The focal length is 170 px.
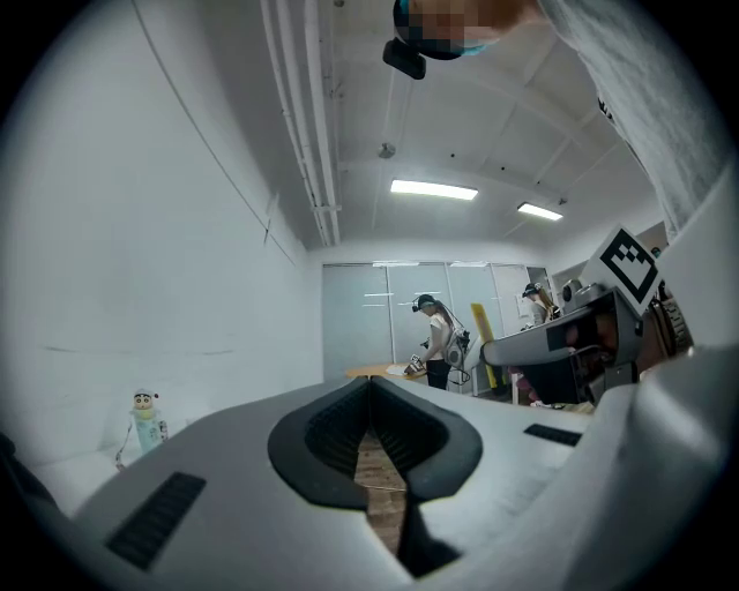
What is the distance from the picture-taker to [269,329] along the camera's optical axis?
1480mm

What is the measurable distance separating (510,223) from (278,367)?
5248 millimetres

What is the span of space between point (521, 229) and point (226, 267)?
551.5 centimetres

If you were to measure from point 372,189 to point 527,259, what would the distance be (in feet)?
12.266

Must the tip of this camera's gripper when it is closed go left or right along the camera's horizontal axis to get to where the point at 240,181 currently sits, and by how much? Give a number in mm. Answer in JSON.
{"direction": "left", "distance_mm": 941}

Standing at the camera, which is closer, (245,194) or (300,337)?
(245,194)

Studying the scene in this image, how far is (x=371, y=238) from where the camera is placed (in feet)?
9.937

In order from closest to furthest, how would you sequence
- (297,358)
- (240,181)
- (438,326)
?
(240,181)
(438,326)
(297,358)

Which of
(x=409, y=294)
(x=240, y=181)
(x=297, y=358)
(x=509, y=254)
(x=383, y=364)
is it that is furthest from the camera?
(x=509, y=254)

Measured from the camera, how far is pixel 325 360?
2.420m

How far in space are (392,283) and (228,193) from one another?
94.55 inches

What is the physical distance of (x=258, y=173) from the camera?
4.115 feet

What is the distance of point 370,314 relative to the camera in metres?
2.660

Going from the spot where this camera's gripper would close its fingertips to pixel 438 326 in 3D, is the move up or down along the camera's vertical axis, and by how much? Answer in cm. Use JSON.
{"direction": "down", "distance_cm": 26.3}

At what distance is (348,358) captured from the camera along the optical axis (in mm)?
2457

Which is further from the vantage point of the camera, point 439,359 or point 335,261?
point 335,261

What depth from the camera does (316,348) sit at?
2428 millimetres

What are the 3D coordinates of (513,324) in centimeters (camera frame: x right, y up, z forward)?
(274.6, -59.8, 270.7)

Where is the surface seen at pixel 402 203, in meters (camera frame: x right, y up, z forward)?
(0.643, 1.679, 3.009)

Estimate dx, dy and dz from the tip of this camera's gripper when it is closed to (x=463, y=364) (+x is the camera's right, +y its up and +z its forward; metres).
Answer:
(0.865, -0.594, 1.300)

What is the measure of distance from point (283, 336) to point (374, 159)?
8.860 feet

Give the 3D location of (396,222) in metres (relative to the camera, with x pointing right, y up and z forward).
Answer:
(0.545, 1.357, 3.146)

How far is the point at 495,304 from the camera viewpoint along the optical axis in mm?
2796

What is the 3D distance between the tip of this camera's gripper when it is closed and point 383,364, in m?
2.550

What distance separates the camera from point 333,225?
95.41 inches

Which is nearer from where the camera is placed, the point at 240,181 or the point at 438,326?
the point at 240,181

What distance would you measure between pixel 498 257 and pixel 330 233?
333.0 centimetres
